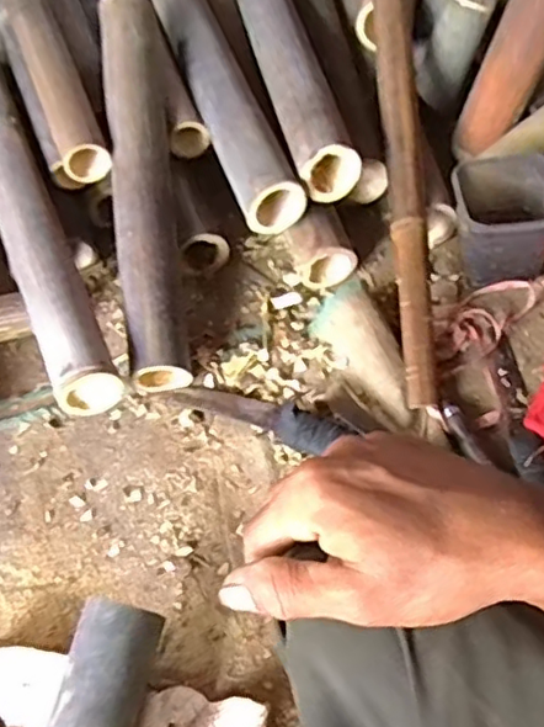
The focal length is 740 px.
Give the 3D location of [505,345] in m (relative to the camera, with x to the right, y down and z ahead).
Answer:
(0.277, -0.020, 0.862)

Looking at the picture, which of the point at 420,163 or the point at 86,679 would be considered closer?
the point at 86,679

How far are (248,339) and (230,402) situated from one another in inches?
3.71

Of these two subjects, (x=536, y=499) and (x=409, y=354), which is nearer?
(x=536, y=499)

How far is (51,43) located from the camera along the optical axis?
3.357ft

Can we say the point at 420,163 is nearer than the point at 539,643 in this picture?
No

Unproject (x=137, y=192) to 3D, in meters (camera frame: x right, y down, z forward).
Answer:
(-0.154, -0.195, 0.896)

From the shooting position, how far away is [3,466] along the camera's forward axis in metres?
0.863

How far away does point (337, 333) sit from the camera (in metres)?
0.872

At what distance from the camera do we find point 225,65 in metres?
0.978

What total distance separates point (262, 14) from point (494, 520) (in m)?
0.876

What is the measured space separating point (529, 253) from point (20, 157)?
625mm

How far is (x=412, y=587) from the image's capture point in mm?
281

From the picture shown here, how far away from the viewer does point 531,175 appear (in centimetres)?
86.6

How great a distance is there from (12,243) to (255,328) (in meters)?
0.298

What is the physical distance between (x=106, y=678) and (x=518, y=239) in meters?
0.616

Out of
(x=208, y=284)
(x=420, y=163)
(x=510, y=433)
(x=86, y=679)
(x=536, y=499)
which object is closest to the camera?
(x=536, y=499)

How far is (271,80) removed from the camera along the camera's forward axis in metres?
0.976

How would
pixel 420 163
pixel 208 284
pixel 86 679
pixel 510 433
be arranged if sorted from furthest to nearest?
pixel 208 284, pixel 420 163, pixel 510 433, pixel 86 679

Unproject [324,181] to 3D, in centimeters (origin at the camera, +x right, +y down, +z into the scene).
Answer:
(6.5, -21.4, 90.3)

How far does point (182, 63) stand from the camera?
104.2cm

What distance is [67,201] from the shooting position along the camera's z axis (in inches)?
39.64

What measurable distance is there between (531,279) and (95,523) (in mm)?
572
